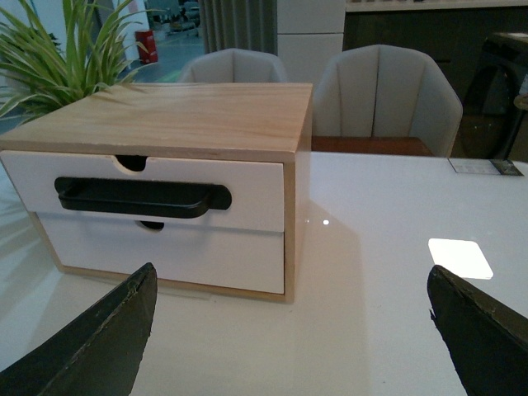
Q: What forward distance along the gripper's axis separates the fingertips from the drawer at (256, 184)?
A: Roughly 21.1 cm.
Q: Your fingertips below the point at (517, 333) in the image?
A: No.
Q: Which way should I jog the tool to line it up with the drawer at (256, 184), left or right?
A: Left.
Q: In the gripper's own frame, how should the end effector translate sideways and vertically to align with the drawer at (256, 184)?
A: 1.6 cm to the left / 7.7 cm down.
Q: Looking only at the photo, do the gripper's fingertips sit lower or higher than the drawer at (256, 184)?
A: Lower.
